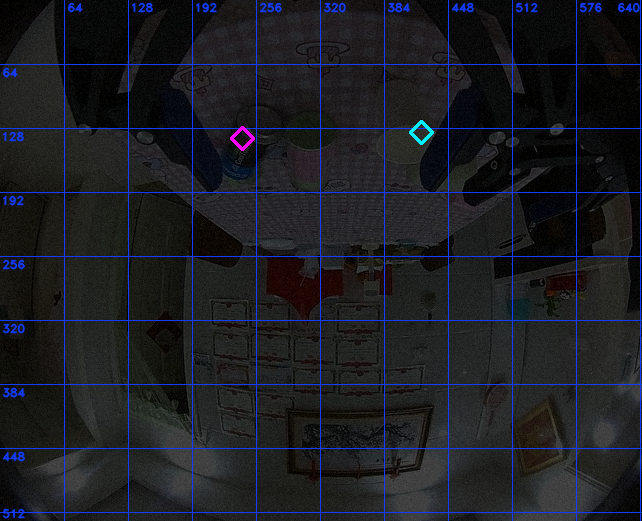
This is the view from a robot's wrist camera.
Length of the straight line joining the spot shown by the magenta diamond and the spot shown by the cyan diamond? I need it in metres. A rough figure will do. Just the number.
0.21

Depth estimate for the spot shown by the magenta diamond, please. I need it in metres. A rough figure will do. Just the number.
0.26

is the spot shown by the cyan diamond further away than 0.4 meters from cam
no

